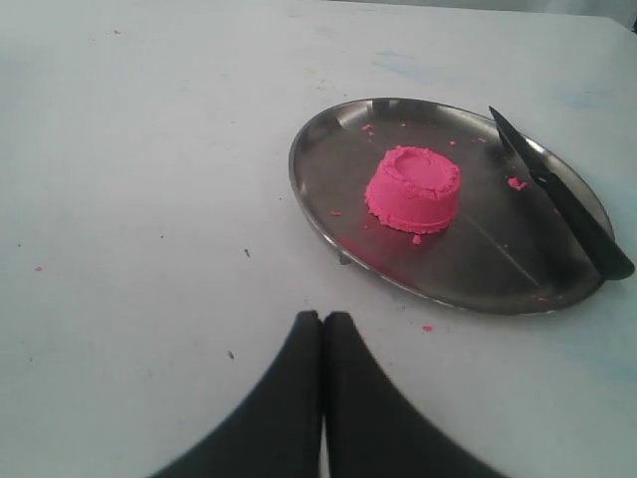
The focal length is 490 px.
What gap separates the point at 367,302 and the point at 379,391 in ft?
0.728

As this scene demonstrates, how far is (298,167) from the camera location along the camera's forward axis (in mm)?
388

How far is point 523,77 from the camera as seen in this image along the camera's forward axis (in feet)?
2.084

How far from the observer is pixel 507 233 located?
1.244ft

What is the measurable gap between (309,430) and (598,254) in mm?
320

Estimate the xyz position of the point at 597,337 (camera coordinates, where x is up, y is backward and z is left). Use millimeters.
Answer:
(-76, -313, -177)

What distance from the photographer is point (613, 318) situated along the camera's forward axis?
1.077 feet

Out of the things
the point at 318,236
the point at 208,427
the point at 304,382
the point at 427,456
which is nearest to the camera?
the point at 427,456

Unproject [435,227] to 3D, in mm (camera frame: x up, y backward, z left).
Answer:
(-7, -341, -82)

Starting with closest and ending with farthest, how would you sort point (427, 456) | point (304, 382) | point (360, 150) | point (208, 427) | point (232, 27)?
point (427, 456) → point (304, 382) → point (208, 427) → point (360, 150) → point (232, 27)

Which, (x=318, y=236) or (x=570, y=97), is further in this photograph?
(x=570, y=97)

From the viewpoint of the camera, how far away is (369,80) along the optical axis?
0.554 meters

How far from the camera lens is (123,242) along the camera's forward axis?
12.01 inches

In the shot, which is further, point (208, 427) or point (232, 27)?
point (232, 27)

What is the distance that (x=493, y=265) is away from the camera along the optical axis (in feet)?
1.145

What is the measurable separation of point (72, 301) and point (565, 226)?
14.21 inches

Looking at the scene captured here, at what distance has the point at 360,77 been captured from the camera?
555 millimetres

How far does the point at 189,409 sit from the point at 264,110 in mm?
300

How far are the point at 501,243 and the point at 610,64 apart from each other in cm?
53.2

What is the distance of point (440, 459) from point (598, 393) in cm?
26.8

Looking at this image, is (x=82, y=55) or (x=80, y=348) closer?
(x=80, y=348)

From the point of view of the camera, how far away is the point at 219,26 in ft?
1.977

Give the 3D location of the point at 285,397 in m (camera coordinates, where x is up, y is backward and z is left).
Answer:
(-0.029, -0.079, 0.005)
